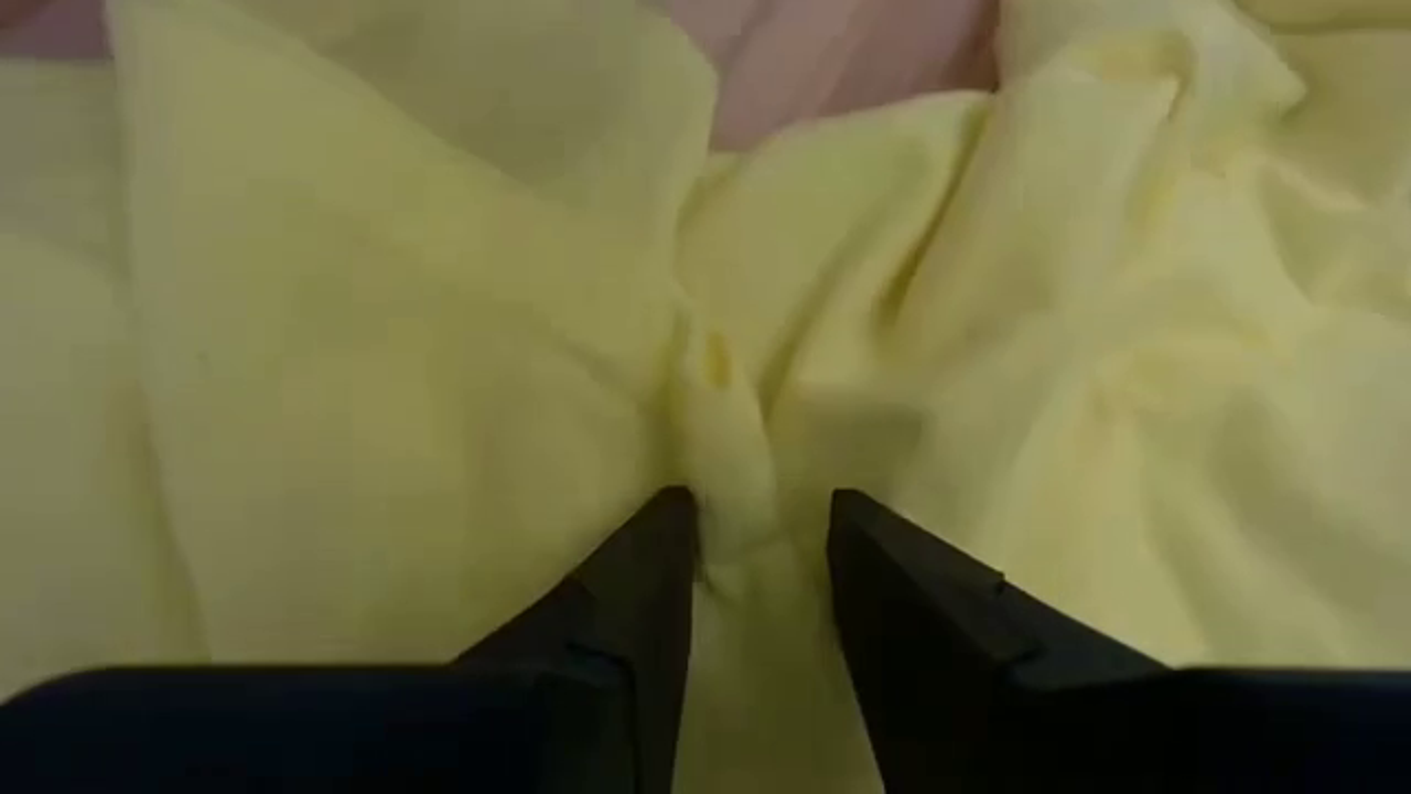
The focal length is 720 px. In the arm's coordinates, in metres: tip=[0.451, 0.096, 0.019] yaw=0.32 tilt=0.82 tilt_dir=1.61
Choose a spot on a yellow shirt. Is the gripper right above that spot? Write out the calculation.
Yellow shirt: at (744, 539)
Going straight down, the gripper lands at: (776, 529)
Error right in the image: about -0.006 m
Error up in the image: about -0.002 m
Image right, in the arm's axes = (cos(yaw), sin(yaw)) = (cos(0.32), sin(0.32)) = (0.949, 0.315)
Image up, in the arm's axes = (-sin(yaw), cos(yaw)) = (-0.315, 0.949)
Move = error right * image right + error up * image up = -0.006 * (0.949, 0.315) + (-0.002) * (-0.315, 0.949) = (-0.005, -0.004) m
Target = tip + move = (0.451, 0.096) + (-0.005, -0.004) = (0.446, 0.092) m
Distance to move = sqrt((-0.005)^2 + (-0.004)^2) = 0.006 m
Lined up (within 0.02 m)? 0.006 < 0.02, so yes
